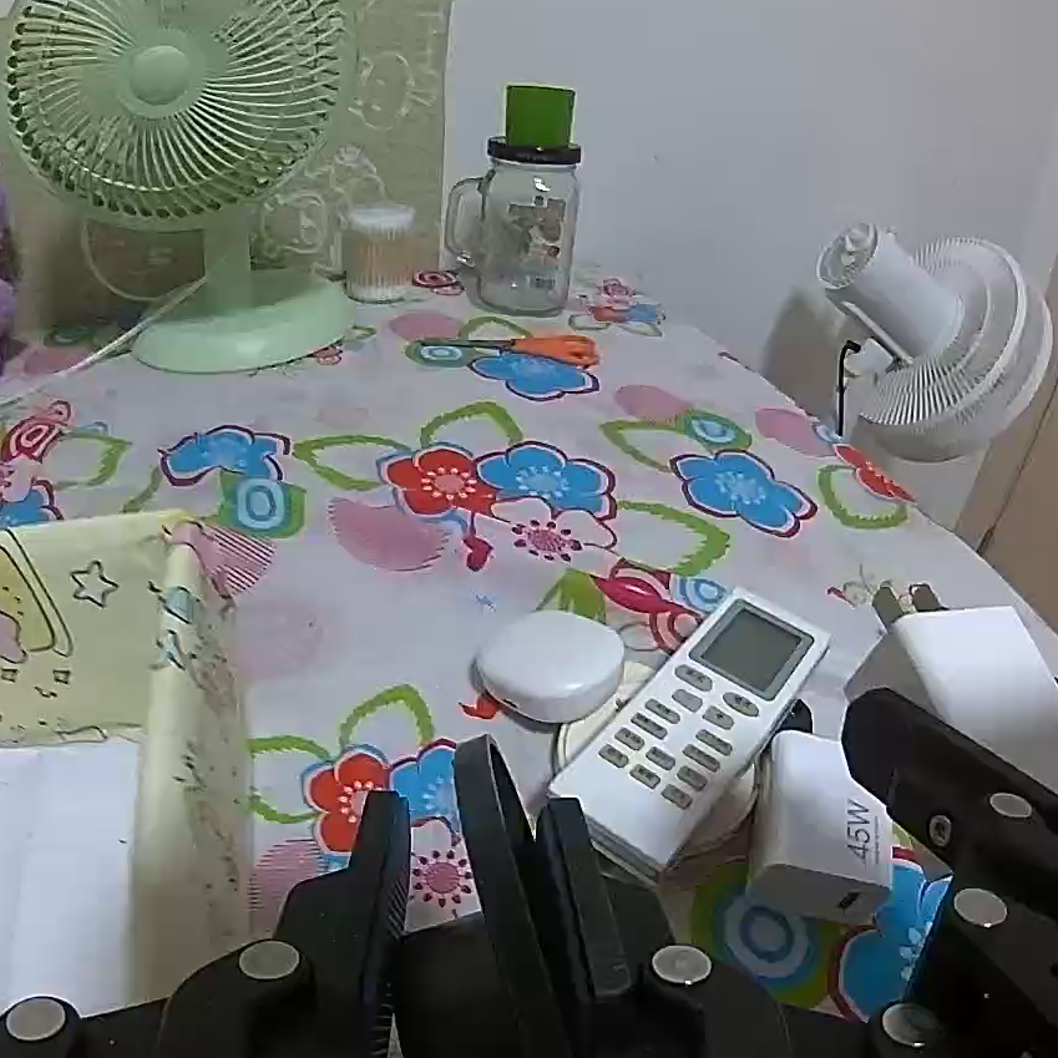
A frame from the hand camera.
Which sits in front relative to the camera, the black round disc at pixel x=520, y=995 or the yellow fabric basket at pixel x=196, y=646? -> The black round disc.
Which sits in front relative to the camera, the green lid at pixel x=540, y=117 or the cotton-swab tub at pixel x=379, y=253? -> The green lid.
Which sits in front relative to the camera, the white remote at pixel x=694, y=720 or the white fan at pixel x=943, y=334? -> The white remote.
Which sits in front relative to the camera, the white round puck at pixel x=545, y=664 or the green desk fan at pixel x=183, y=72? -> The white round puck.
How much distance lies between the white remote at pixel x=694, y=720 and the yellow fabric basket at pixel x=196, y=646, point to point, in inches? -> About 6.1 in.
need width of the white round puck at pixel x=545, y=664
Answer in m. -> About 0.047 m.
